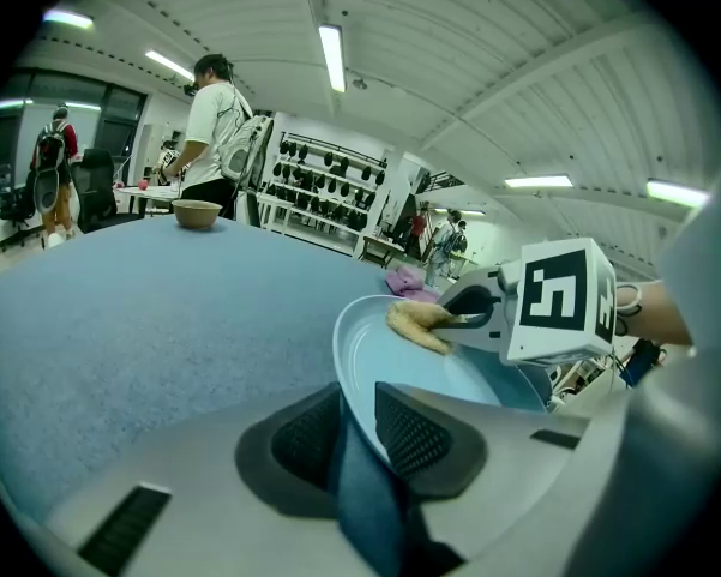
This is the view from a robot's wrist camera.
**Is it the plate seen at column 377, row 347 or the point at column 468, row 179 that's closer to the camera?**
the plate seen at column 377, row 347

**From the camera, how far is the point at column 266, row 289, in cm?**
21.8 cm

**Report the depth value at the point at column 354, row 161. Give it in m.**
2.728 m

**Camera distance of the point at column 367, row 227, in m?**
3.292 m

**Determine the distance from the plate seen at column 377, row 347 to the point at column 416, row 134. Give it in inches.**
163.8 in

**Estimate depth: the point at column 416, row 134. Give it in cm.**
281.8 cm

